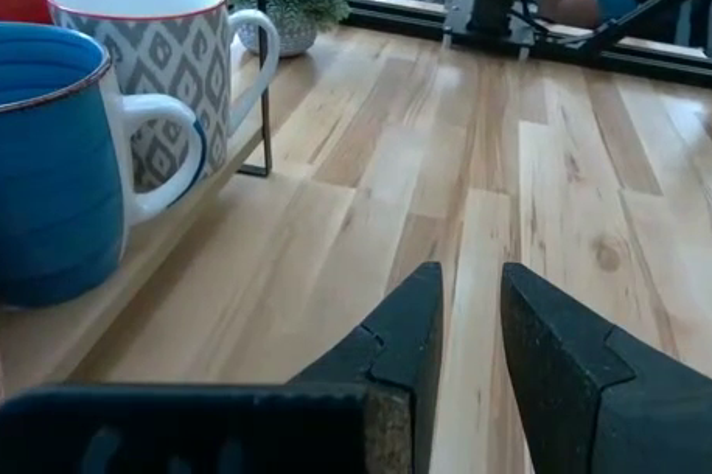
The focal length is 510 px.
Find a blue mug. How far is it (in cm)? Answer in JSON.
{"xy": [16, 165], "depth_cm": 17.4}
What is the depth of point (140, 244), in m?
0.26
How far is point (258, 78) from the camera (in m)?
0.31
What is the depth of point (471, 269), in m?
0.34
